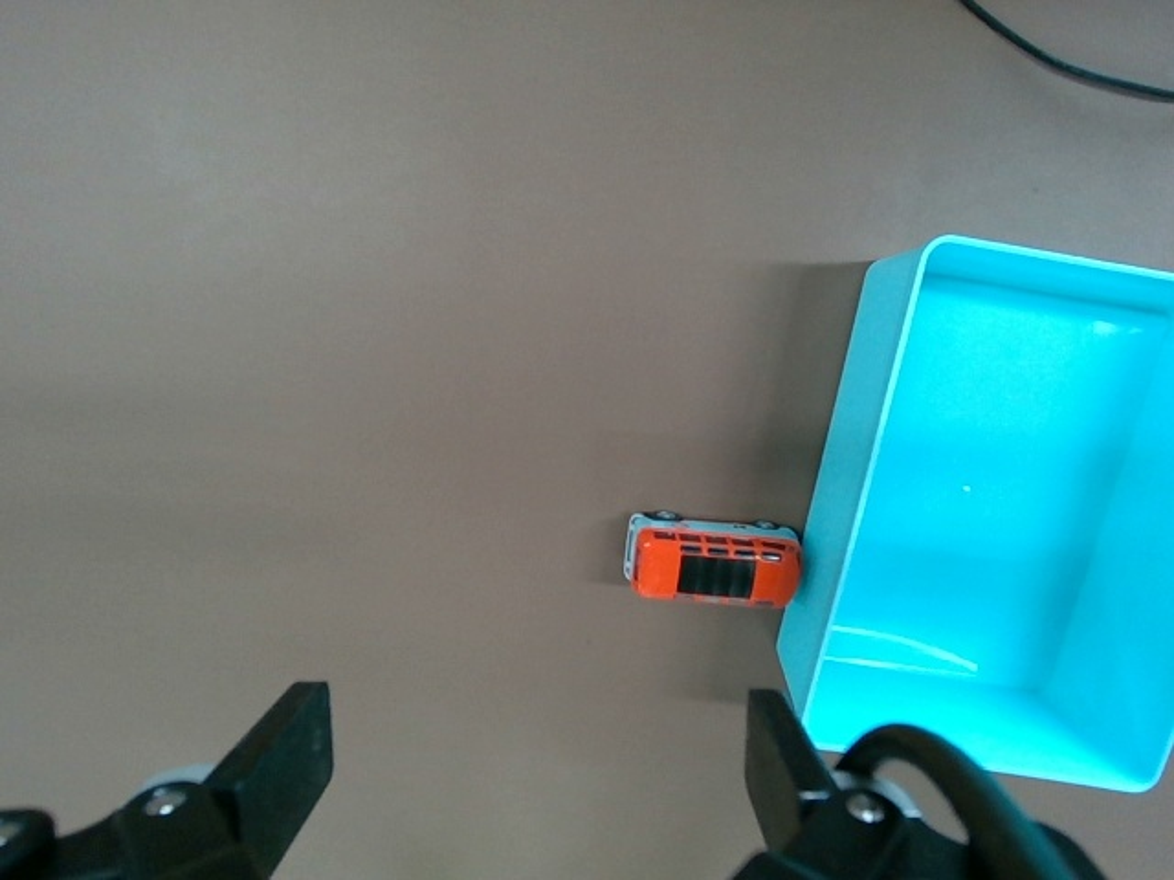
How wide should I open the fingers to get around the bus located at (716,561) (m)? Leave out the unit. 0.057
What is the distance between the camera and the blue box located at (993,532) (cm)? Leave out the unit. 52.6
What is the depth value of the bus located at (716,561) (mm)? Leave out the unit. 473
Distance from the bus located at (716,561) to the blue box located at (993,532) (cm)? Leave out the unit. 22.4
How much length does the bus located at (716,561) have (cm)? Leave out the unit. 12.0
